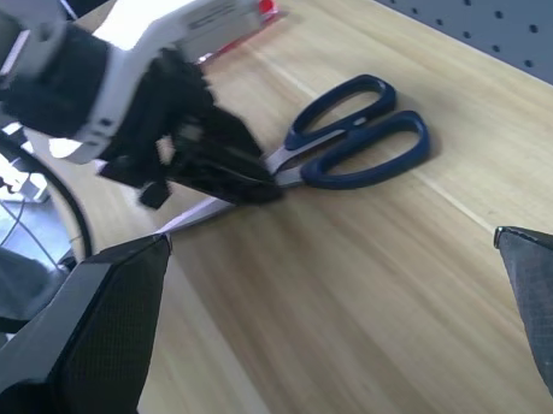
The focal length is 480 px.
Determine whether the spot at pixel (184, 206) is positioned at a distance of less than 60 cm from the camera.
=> Yes
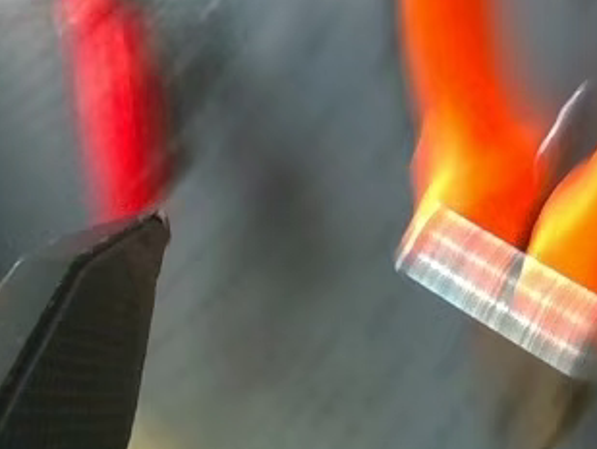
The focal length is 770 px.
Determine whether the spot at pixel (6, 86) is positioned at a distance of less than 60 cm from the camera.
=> Yes
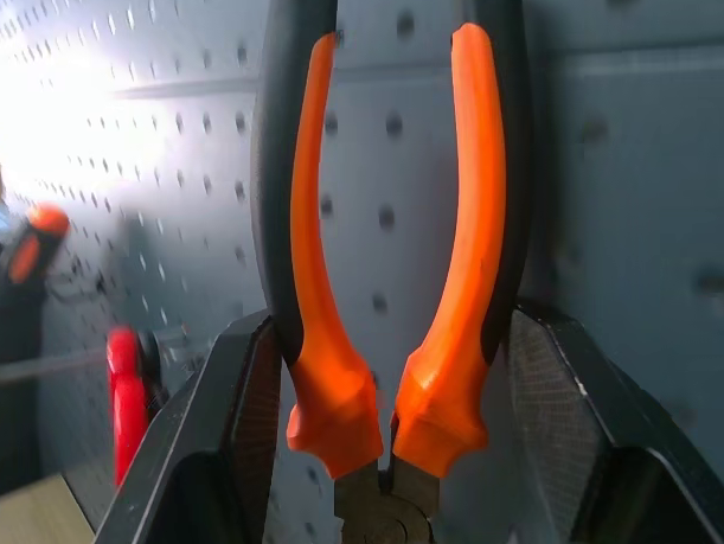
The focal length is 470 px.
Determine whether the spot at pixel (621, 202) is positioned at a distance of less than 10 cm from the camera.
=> Yes
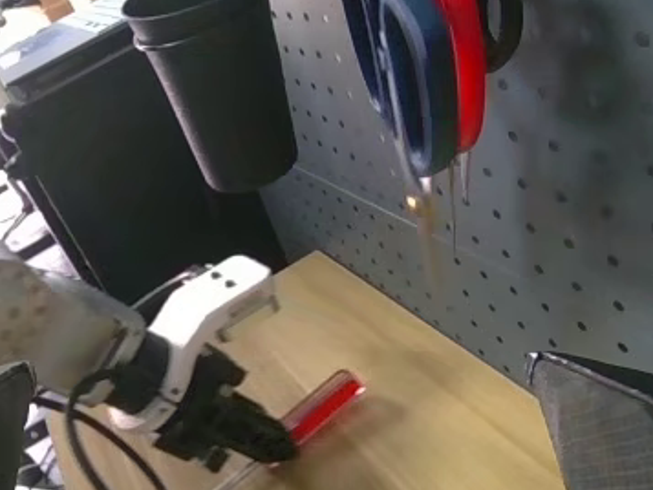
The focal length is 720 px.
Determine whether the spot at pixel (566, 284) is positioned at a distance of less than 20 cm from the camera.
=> No
